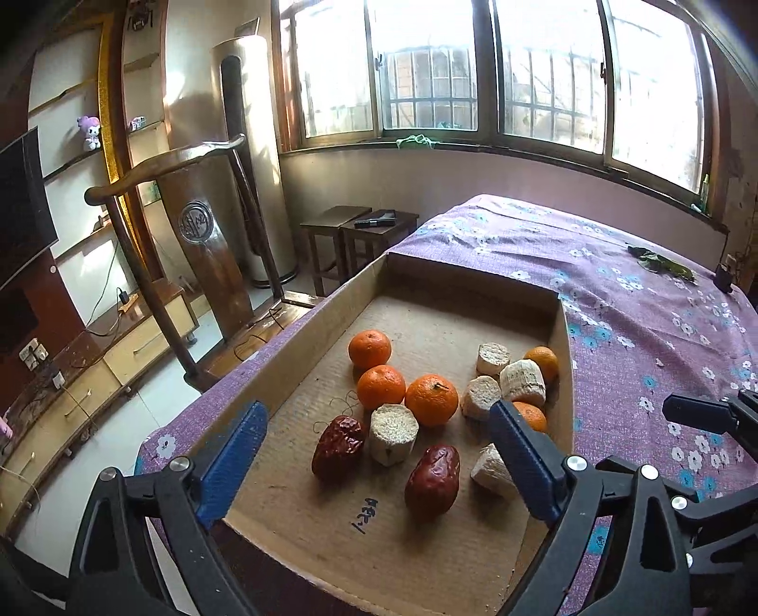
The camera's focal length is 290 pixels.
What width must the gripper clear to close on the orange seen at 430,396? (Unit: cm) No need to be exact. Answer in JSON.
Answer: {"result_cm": 3}
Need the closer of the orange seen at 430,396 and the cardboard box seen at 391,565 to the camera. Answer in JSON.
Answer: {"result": "cardboard box"}
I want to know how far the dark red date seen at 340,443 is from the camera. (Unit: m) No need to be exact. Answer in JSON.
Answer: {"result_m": 0.16}
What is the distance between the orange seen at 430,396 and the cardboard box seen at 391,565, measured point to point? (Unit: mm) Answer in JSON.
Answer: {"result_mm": 109}
